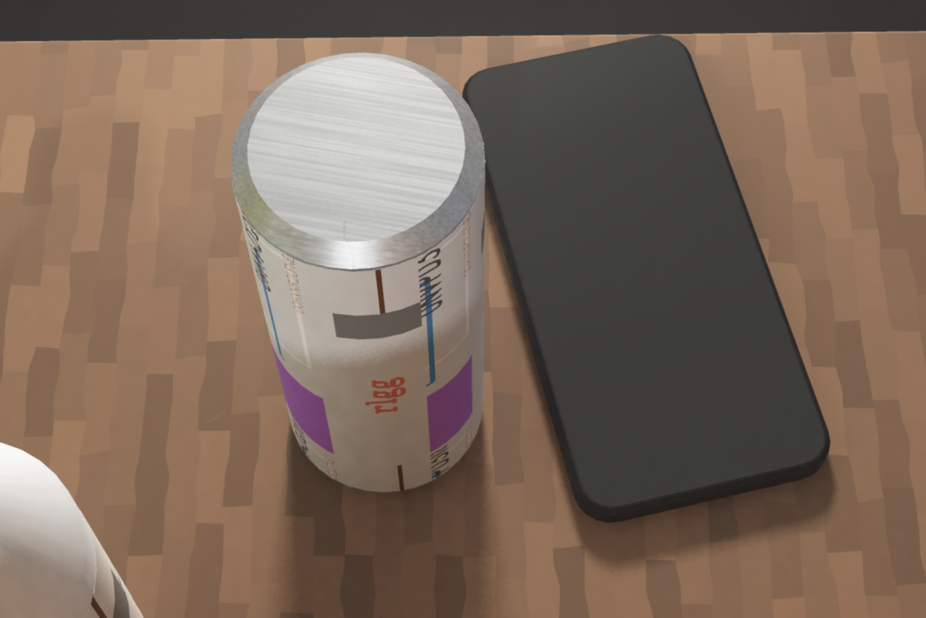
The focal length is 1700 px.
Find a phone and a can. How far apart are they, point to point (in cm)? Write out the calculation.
Phone: pixel (642, 281), depth ≈ 47.8 cm
Can: pixel (369, 263), depth ≈ 34.2 cm
Gap in the image plane ≈ 6.9 cm
Depth gap = 47.8 - 34.2 = 13.6 cm
Total distance = sqrt(gap in the image plane^2 + depth gap^2) = sqrt(6.9^2 + 13.6^2) = 15.3 cm
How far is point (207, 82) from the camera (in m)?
0.520
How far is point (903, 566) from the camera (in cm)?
44.8
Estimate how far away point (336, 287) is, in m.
0.350
